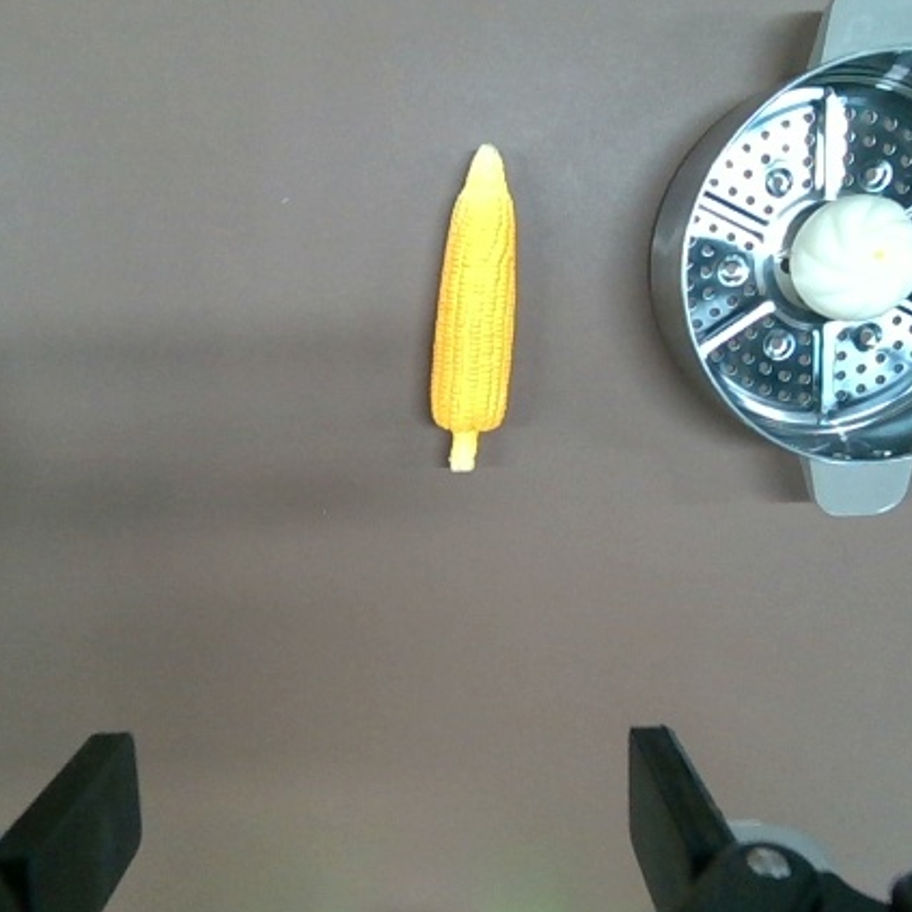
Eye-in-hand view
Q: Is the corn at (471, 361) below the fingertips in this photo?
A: No.
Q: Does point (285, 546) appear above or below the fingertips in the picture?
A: Above.
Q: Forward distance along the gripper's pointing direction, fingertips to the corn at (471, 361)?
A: About 0.375 metres.
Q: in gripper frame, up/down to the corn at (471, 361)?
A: Up: 0.066 metres.
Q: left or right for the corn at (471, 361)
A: Right.
